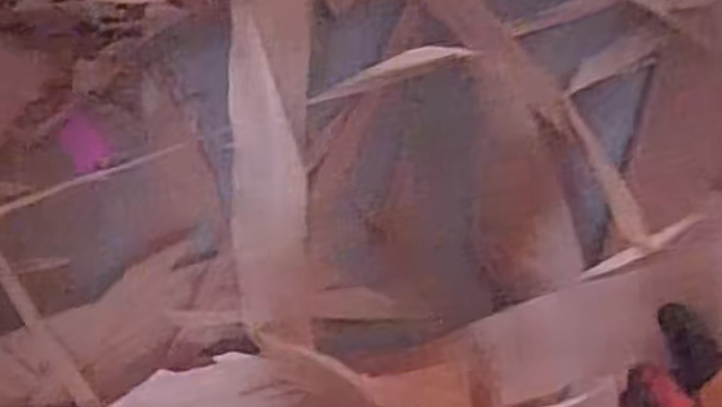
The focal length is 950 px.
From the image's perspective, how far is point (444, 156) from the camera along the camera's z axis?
72.4 centimetres

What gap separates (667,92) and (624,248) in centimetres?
13.4

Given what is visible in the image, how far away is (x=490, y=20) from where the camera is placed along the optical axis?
28.08 inches

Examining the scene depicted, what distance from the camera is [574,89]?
0.717 metres

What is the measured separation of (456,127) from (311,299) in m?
0.167

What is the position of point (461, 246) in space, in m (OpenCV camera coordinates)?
(0.076, 0.033, 0.735)

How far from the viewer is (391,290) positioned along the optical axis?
735 millimetres

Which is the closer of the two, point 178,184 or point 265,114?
point 265,114

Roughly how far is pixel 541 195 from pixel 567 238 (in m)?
0.037

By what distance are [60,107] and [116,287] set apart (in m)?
0.142

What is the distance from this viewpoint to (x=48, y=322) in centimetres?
70.3

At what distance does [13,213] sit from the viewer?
27.40 inches

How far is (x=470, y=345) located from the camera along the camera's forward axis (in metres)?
0.666

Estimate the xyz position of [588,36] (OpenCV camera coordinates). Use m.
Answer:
(0.165, -0.122, 0.720)

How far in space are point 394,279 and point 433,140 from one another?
0.362 ft

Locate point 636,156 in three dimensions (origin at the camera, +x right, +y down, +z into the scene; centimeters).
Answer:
(19.9, -3.4, 72.3)

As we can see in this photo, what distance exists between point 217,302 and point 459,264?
0.186 m

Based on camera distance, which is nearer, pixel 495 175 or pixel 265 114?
pixel 265 114

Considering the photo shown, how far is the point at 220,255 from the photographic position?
2.334 ft

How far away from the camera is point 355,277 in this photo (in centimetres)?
72.9

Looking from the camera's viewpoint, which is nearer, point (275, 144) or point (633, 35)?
point (275, 144)
